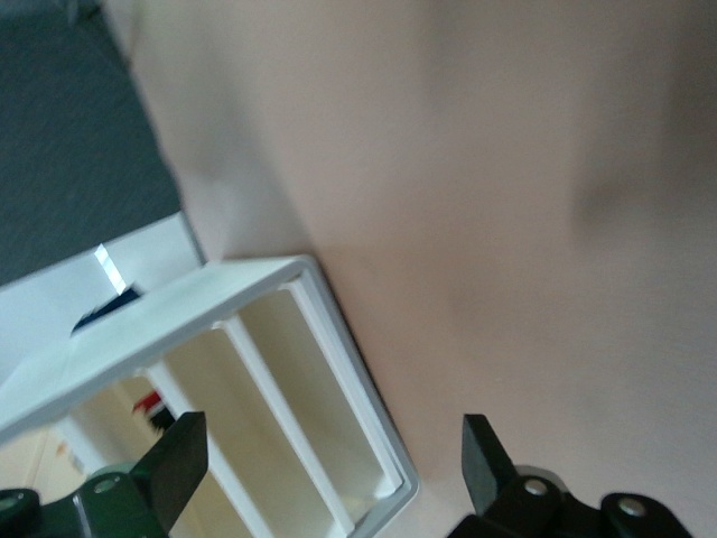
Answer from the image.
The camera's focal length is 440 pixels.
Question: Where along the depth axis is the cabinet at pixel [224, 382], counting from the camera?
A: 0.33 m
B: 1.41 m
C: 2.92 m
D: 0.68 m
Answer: D

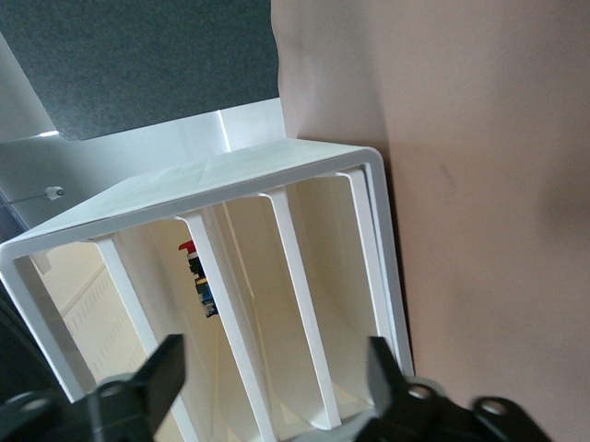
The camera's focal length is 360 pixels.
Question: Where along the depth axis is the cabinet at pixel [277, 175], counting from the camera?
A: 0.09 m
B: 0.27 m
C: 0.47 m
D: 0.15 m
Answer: B

